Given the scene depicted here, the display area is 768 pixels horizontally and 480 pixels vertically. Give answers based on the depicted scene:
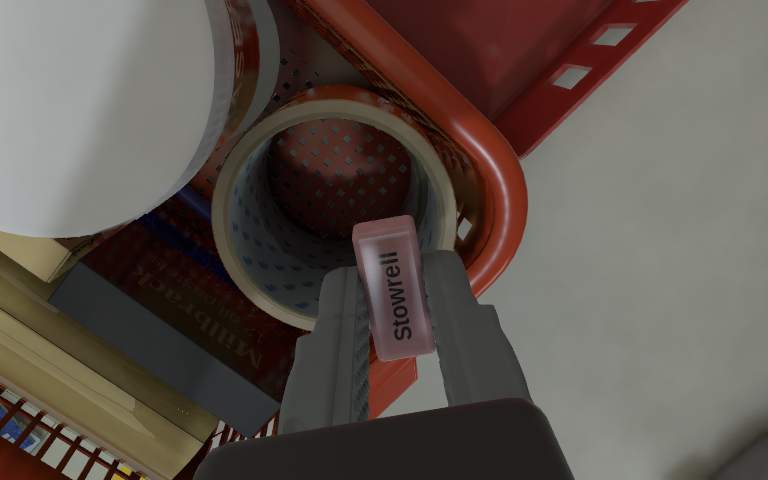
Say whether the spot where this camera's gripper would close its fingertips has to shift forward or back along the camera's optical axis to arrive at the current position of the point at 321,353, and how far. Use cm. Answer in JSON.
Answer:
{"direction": "back", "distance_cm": 4.7}

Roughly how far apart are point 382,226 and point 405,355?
4.0 centimetres

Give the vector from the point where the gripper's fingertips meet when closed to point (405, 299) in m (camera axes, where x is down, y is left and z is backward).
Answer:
(0.004, -0.003, 0.009)

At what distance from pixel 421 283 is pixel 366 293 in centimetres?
1.6

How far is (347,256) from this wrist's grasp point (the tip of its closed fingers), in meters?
0.113

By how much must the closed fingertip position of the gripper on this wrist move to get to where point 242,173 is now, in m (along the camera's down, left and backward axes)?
(-0.038, 0.055, -0.034)

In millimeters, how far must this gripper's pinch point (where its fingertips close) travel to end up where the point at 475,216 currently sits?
73

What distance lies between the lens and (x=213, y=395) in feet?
0.758

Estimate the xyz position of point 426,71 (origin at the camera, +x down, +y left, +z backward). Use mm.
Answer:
(-58, -15, -190)

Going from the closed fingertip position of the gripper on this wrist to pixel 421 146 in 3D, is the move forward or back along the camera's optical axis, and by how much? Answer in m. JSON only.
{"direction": "forward", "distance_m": 0.023}

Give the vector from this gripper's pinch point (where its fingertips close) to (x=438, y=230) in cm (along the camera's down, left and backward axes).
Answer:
(-1.7, -1.7, -3.5)

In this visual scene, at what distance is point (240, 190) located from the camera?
0.692 ft

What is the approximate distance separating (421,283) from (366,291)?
0.016m

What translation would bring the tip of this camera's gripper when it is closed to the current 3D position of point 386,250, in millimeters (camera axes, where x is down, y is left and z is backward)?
(-10, 3, 14)

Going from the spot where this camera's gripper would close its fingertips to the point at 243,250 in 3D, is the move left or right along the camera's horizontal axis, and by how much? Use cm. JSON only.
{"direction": "left", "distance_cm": 5.7}

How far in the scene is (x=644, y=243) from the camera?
31.0 cm

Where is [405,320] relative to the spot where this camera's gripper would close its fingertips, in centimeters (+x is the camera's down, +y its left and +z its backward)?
(1.0, -0.3, 0.7)

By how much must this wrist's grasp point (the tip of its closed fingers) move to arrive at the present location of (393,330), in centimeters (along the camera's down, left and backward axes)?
(1.3, 0.0, 0.6)

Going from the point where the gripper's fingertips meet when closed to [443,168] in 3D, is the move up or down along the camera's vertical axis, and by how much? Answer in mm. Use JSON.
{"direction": "up", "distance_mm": 38}

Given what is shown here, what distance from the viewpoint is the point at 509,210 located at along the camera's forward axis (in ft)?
0.677
